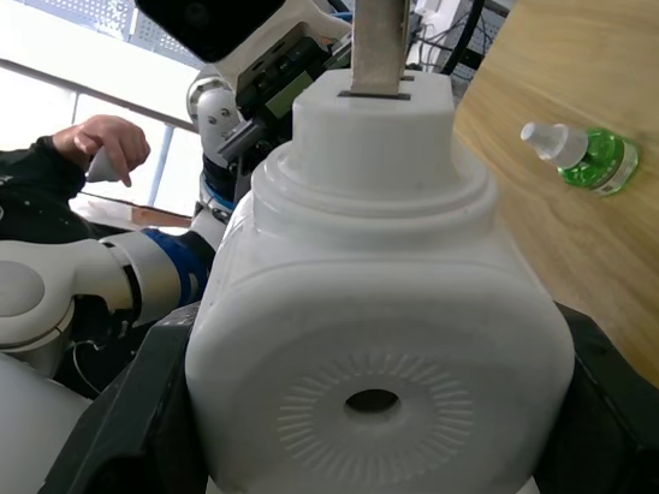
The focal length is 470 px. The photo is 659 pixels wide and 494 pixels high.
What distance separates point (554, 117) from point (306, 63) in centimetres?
34.6

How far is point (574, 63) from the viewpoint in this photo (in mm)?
437

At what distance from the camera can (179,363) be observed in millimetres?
70

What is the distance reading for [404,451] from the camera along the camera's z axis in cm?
7.5

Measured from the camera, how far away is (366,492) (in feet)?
0.261

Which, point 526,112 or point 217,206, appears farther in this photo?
point 526,112

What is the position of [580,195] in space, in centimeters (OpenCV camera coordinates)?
(20.5, -4.2, 38.8)

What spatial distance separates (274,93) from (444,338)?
0.136 meters

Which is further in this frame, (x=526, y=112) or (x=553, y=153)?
(x=526, y=112)

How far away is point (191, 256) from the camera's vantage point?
0.340 m

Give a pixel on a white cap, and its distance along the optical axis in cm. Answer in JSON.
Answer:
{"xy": [580, 155], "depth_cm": 33.7}

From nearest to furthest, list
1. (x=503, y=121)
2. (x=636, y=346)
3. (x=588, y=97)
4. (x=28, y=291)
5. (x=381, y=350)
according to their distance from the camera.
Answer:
1. (x=381, y=350)
2. (x=28, y=291)
3. (x=636, y=346)
4. (x=588, y=97)
5. (x=503, y=121)

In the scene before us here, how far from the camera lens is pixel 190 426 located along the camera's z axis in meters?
0.070

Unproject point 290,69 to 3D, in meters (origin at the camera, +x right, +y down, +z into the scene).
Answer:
(-0.015, -0.066, 0.175)

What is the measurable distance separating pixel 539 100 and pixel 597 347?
45.9 cm

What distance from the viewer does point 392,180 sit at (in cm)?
6.2

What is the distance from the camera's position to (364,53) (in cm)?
6.7

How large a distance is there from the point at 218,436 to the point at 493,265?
48 mm
